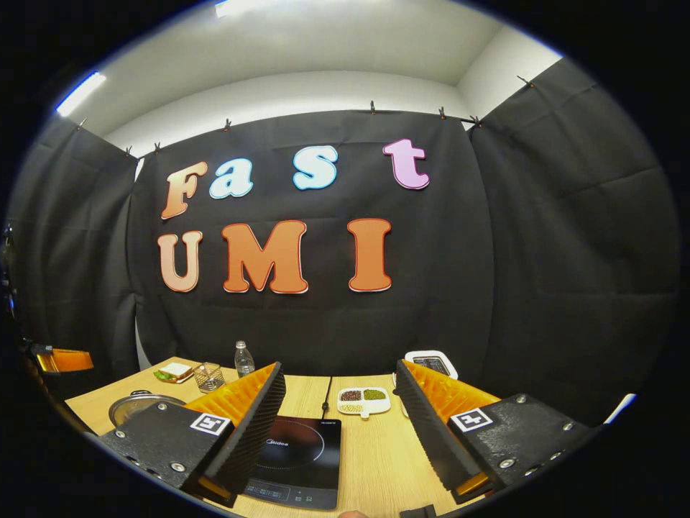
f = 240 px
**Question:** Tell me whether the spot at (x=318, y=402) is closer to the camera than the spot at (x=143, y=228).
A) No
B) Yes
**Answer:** B

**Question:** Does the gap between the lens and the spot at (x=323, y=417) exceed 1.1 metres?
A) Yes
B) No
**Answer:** B

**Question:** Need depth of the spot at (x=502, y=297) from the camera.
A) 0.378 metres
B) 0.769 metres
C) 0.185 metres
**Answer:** B

